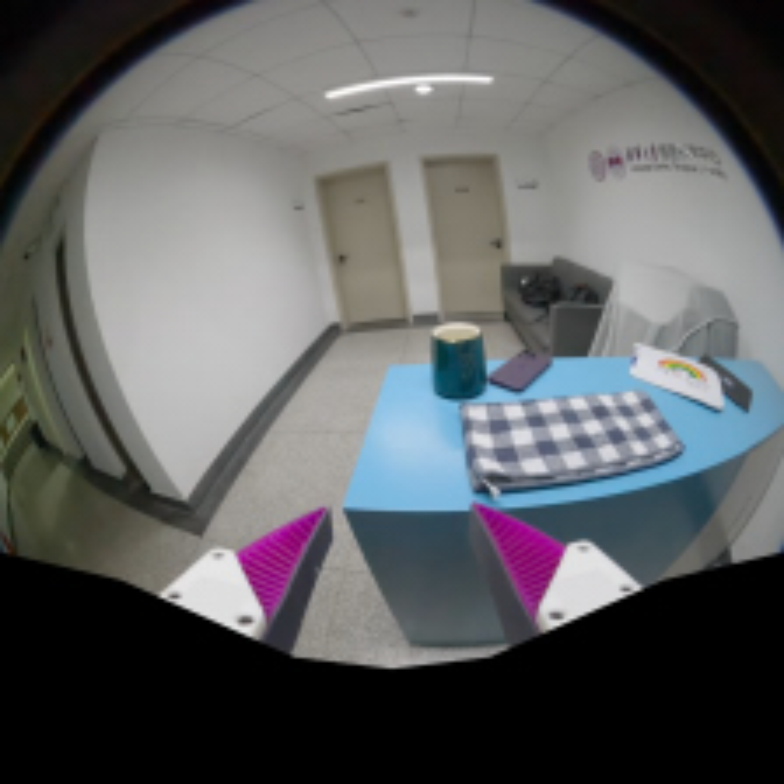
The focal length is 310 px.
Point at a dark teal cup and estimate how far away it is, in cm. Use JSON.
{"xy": [460, 358], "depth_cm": 52.3}
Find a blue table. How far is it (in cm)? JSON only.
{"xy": [421, 491], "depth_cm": 38.6}
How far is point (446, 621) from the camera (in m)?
0.609
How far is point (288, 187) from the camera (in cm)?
278.3
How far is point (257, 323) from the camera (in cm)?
241.0
